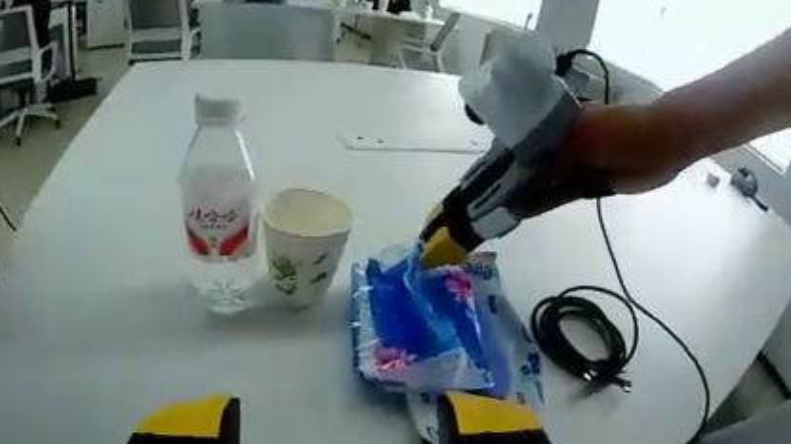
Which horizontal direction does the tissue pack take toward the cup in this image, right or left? Left.
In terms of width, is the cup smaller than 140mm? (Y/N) Y.
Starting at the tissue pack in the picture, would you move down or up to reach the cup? Up.
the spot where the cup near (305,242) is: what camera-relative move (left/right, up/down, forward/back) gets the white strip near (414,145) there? 151mm left, 146mm down, 373mm back.
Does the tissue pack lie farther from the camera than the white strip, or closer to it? Closer.
